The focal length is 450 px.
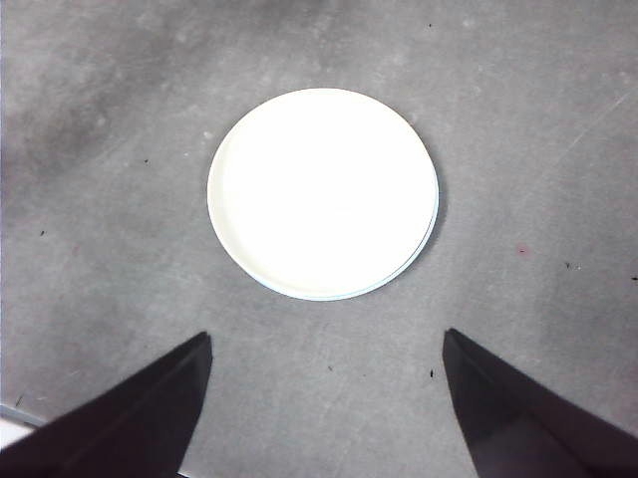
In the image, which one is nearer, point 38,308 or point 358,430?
point 358,430

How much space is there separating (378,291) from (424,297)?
0.039m

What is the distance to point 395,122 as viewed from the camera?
430 mm

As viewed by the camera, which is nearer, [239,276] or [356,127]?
[239,276]

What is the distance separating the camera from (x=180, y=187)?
1.470 ft

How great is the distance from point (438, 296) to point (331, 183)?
0.145 meters

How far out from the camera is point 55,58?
535 millimetres

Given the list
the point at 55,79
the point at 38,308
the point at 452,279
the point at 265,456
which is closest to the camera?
the point at 265,456

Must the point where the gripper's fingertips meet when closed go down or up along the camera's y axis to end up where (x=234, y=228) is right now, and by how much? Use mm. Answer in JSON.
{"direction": "up", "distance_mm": 38}

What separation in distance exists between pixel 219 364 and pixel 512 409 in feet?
1.074

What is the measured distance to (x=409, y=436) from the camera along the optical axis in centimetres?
34.3

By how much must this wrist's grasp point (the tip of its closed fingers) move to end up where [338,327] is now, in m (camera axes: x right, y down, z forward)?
(0.009, 0.046, 0.258)

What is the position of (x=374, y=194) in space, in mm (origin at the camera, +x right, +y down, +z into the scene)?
(44, -40, 421)

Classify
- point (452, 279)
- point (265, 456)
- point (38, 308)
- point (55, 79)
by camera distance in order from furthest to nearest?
point (55, 79) → point (38, 308) → point (452, 279) → point (265, 456)

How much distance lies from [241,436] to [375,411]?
107 mm

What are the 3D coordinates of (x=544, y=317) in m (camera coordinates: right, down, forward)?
(0.176, 0.064, 0.366)

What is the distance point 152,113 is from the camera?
48.7 centimetres

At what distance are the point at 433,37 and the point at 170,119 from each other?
0.974ft

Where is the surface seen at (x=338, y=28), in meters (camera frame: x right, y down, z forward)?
(0.013, -0.237, 0.511)

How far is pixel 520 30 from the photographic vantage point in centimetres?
48.2

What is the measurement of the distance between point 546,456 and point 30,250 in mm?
487

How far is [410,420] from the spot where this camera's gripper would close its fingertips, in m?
0.258

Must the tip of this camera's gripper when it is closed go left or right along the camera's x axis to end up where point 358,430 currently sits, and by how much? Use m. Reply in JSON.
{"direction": "right", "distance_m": 0.023}

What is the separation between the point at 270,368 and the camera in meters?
0.372

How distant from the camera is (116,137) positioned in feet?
1.567

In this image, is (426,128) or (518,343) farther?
(426,128)

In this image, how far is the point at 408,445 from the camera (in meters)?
0.340
